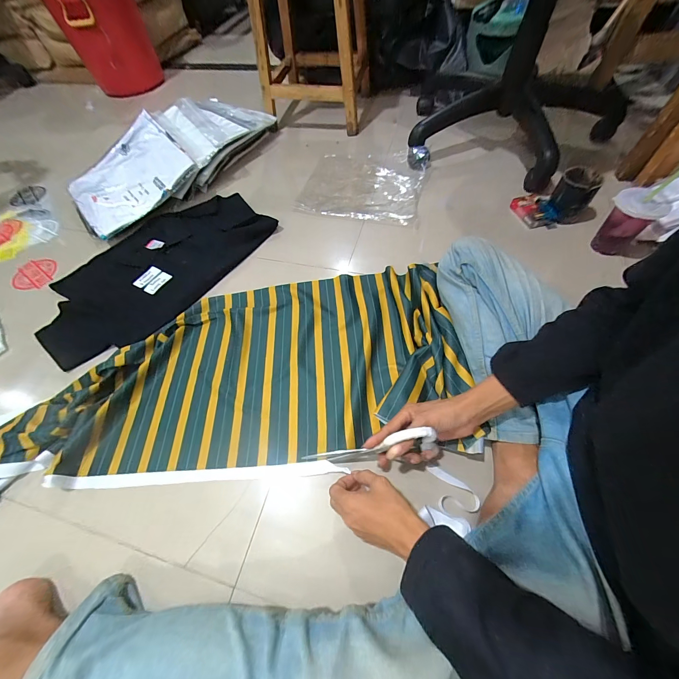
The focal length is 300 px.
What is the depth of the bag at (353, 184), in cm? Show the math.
Edges: (308, 178), (421, 192)
Real size ≈ 32.2 cm
Apparent size = √((421 − 308)² + (192 − 178)²) = 114 px
Distance = focal length × real size ÷ apparent size = 300 × 32.2 ÷ 114 = 84.7 cm
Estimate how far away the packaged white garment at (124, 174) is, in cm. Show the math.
Edges: (170, 139), (85, 225)
Real size ≈ 33.8 cm
Apparent size = √((170 − 85)² + (225 − 139)²) = 121 px
Distance = focal length × real size ÷ apparent size = 300 × 33.8 ÷ 121 = 83.8 cm
